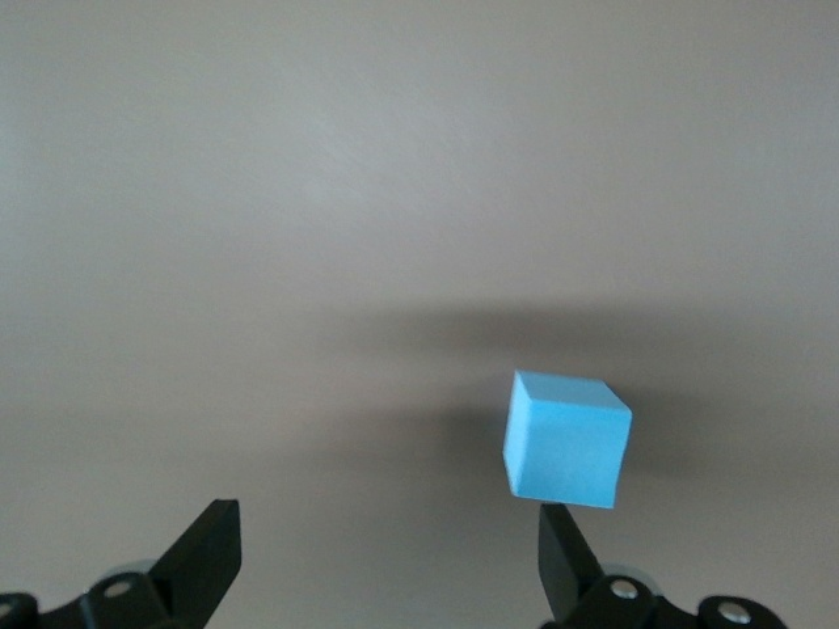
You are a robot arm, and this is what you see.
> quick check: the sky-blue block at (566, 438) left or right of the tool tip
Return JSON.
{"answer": "right"}
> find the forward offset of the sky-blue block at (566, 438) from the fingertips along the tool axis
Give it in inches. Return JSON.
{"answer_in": 3.5}
